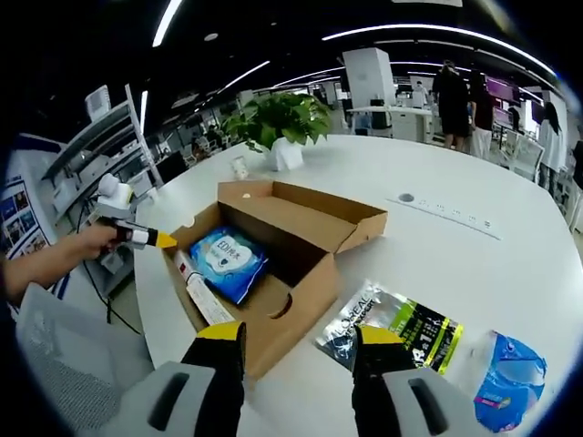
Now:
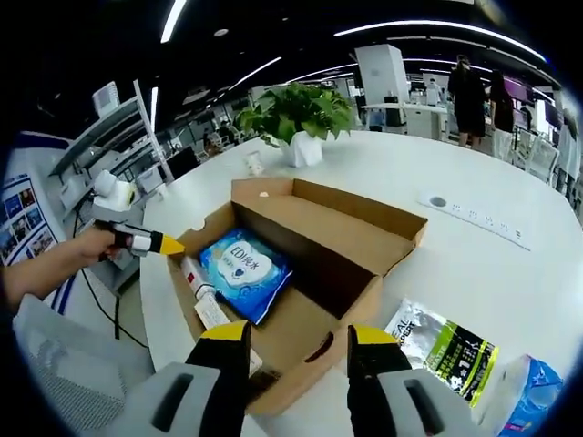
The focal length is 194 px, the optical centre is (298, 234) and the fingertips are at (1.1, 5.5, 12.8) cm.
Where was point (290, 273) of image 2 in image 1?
[266, 260]
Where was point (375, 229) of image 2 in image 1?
[341, 222]
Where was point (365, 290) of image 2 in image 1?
[318, 263]
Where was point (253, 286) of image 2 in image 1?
[235, 272]
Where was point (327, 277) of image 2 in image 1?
[295, 261]
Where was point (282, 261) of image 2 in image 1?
[260, 251]
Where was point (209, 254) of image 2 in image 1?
[199, 248]
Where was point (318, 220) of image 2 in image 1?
[292, 216]
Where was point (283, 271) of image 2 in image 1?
[261, 259]
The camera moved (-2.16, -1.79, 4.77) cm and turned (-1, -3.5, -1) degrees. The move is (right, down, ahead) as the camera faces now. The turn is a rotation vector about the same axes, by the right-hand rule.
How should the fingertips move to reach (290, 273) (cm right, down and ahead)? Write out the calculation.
In image 1: (266, 260)
Lens distortion: small
With the camera's turn undone = (266, 260) rotated by (1, 3.5, 1) degrees = (278, 256)
Shift in y = 256 − 273 = -17 px
Pixels from centre = 256 − 234 = 22 px
Depth = (focal length × move down − pixels from centre × move ahead) ÷ shift = (194 × (-1.79) − 22 × 4.77) ÷ (-17) = (-347.26 − 104.94) ÷ (-17) = -452.2 ÷ (-17) = 26.6 cm
Right of the camera = (x − centre x) × depth ÷ focal length = (290 − 298) × 26.6 ÷ 194 = -1.1 cm
Down from the camera = (y − centre y) × depth ÷ focal length = (273 − 234) × 26.6 ÷ 194 = 5.3 cm
From the fingertips = (right, down, depth) − fingertips = (-1.1, 5.3, 26.6) − (1.1, 5.5, 12.8) = (-2.2, -0.2, 13.8) cm
Would closing now pinch that exact spot? no
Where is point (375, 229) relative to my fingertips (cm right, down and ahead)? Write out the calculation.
In image 1: (341, 222)
Lens distortion: too large to triangulate
Depth ≈ 28.5 cm
Right of the camera ≈ 12.0 cm
Down from the camera ≈ -0.8 cm
From the fingertips = (right, down, depth) − fingertips = (12.0, -0.8, 28.5) − (1.1, 5.5, 12.8) = (10.9, -6.3, 15.7) cm
Would closing now pinch that exact spot? no
